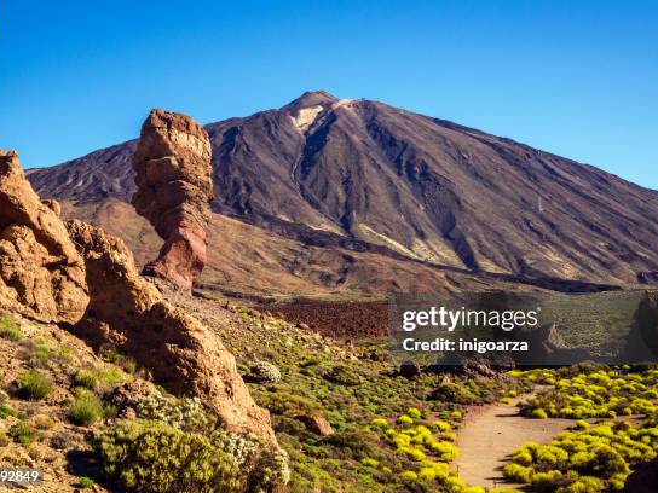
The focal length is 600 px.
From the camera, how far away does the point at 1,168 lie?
56.9ft

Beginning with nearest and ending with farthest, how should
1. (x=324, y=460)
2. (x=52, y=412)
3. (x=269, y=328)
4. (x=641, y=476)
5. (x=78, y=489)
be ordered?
(x=78, y=489), (x=52, y=412), (x=641, y=476), (x=324, y=460), (x=269, y=328)

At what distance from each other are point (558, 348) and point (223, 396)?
45.5 meters

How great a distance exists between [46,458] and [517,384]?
3764cm

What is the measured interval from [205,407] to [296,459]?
4.84 metres

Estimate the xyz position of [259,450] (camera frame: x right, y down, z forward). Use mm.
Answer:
(-1346, 3939, 11594)

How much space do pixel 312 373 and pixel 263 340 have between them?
507 centimetres

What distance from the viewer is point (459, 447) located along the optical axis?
83.3ft

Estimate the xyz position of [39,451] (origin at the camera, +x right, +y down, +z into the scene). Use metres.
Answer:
(-4.12, 2.91, 8.49)

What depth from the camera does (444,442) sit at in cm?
2461

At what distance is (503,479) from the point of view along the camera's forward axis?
21124 millimetres

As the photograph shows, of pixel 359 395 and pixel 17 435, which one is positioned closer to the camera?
pixel 17 435

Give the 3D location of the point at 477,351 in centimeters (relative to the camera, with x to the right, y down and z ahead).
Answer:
(1192, 842, 4849)

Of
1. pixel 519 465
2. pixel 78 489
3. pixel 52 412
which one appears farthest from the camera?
pixel 519 465

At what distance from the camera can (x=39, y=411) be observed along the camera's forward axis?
9585 mm

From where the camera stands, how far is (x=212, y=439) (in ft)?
35.5

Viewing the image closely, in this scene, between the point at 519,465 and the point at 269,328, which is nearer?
the point at 519,465

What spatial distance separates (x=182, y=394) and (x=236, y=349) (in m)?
18.4

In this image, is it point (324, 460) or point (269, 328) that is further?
point (269, 328)

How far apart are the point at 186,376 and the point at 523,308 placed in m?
64.2

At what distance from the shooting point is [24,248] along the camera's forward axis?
15654mm

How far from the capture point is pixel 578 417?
3223cm

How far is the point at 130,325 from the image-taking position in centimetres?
1427
